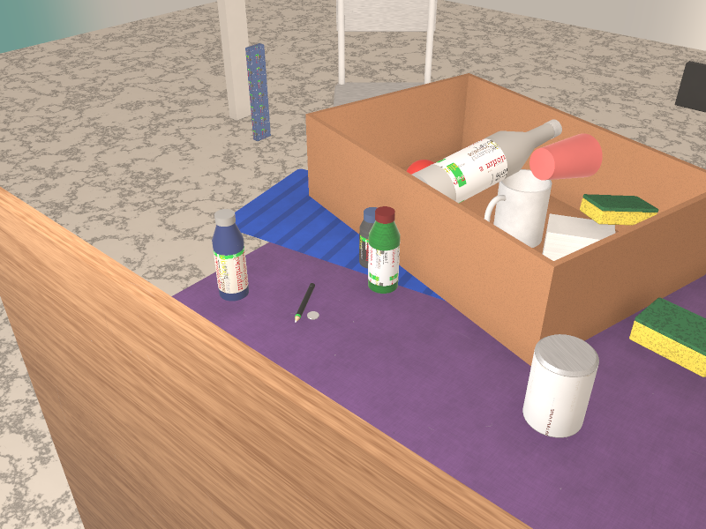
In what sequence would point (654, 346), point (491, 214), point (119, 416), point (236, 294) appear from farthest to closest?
point (491, 214) > point (236, 294) > point (654, 346) > point (119, 416)

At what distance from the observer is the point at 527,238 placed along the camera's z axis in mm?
1180

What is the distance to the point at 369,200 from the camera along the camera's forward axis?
46.17 inches

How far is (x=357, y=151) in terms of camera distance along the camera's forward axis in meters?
1.153

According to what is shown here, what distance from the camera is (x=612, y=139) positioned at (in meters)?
1.190

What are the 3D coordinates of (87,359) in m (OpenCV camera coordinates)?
(-0.290, 0.104, 0.752)

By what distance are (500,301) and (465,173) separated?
233 mm

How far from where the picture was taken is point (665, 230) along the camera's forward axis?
0.978 meters

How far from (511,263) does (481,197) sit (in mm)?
451

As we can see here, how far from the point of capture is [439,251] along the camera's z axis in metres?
1.047

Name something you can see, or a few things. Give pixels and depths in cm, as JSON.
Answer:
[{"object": "bottle", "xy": [229, 257], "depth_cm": 103.1}, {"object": "sponge", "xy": [616, 209], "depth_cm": 107.9}, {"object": "can", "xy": [559, 385], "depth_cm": 79.6}]

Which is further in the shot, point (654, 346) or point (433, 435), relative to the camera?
point (654, 346)

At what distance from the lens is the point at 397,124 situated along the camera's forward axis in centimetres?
139.1

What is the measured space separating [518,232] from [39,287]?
2.486 ft

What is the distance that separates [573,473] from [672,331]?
280 millimetres

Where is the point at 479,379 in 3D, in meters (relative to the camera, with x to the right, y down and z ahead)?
(0.171, 0.156, 0.932)

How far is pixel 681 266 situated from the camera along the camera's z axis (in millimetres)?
1066

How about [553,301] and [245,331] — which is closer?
[553,301]
